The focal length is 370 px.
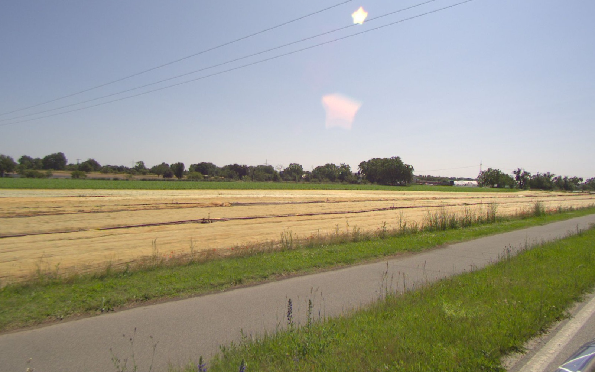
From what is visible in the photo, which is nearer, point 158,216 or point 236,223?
point 236,223

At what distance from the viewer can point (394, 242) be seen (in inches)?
474

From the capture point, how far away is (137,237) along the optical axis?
13.3 m

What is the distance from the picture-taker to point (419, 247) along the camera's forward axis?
452 inches

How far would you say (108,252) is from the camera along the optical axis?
9.71 metres

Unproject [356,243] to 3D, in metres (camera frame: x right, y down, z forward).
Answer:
(1.77, 1.69, 11.33)

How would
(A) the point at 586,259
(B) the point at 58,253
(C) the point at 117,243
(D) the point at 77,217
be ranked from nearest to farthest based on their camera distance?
1. (A) the point at 586,259
2. (B) the point at 58,253
3. (C) the point at 117,243
4. (D) the point at 77,217

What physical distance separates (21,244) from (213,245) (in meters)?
6.34

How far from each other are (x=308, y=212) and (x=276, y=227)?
9.60 metres

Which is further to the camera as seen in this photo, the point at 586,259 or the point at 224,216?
the point at 224,216

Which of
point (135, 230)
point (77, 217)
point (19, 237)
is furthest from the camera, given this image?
point (77, 217)

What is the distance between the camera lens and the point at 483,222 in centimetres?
1881

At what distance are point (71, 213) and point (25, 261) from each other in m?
15.5

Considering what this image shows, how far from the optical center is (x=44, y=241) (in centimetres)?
1179

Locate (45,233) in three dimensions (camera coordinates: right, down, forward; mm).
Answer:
(-10192, 1846, 14312)

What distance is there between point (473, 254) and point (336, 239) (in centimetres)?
383

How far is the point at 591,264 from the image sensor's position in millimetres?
7084

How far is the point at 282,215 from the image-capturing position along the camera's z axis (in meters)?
23.5

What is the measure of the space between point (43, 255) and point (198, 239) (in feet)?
15.0

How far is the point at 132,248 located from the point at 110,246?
770mm

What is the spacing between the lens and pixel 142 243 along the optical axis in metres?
11.1

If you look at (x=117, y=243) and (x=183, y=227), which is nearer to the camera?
(x=117, y=243)

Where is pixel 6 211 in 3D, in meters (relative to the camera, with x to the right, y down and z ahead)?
(-20.40, 1.72, 24.60)
